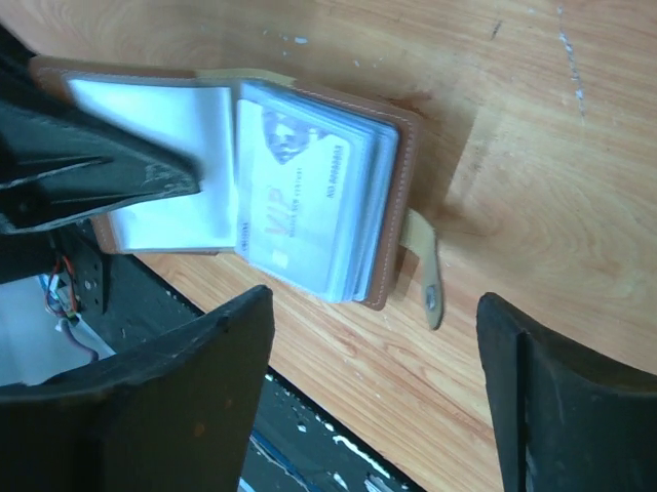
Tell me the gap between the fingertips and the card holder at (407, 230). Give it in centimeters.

6.9

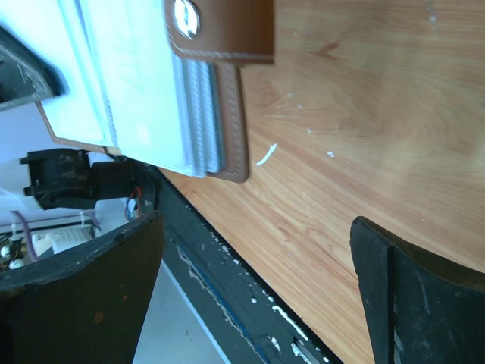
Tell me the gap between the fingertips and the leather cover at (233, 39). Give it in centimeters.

7.7

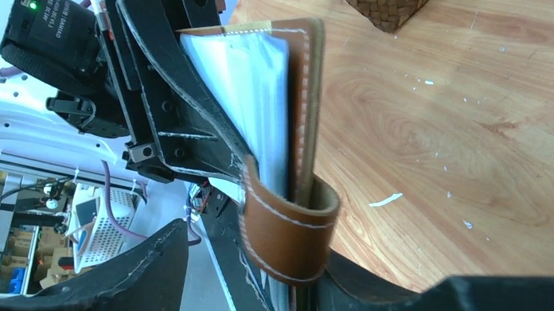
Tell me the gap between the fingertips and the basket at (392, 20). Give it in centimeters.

27.9

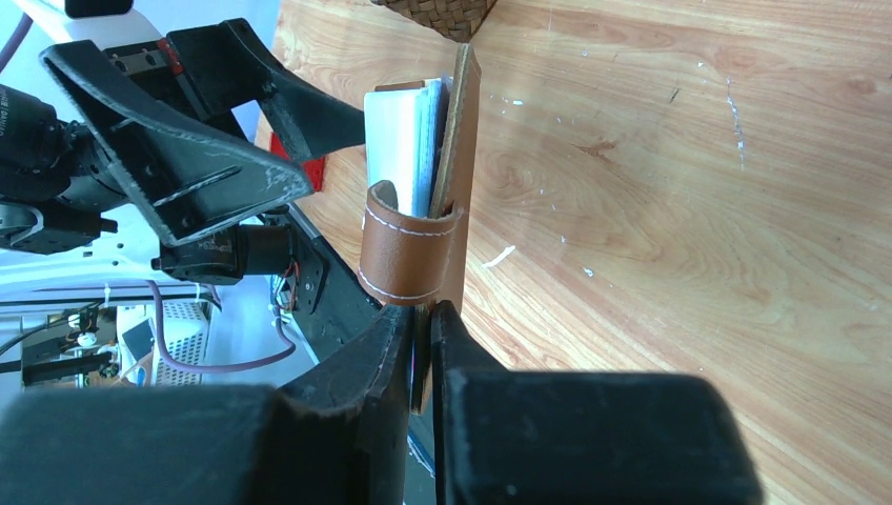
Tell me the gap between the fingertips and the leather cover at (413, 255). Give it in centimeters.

4.1

